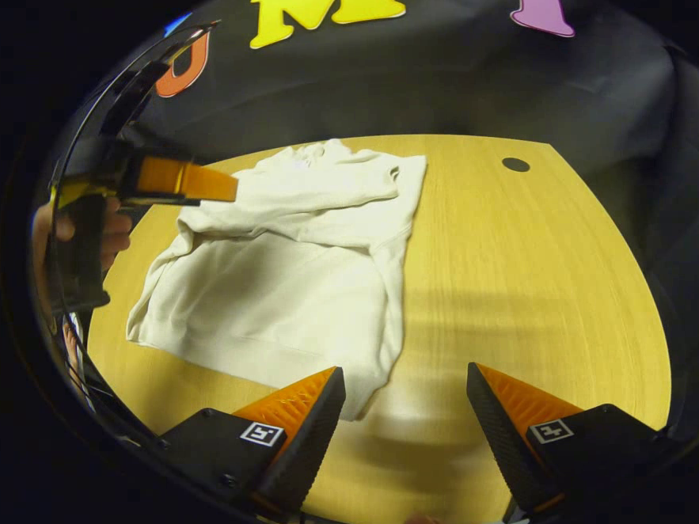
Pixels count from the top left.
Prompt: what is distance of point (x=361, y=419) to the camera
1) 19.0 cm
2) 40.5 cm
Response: 1) 19.0 cm

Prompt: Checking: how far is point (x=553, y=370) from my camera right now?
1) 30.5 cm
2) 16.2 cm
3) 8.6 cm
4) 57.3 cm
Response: 2) 16.2 cm

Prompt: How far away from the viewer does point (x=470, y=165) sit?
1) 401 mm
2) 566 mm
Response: 1) 401 mm

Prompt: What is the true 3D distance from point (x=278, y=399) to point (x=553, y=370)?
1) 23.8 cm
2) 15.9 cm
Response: 1) 23.8 cm

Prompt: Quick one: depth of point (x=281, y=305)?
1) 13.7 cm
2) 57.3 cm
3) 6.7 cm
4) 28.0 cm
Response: 4) 28.0 cm

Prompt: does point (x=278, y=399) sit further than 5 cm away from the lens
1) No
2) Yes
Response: 2) Yes

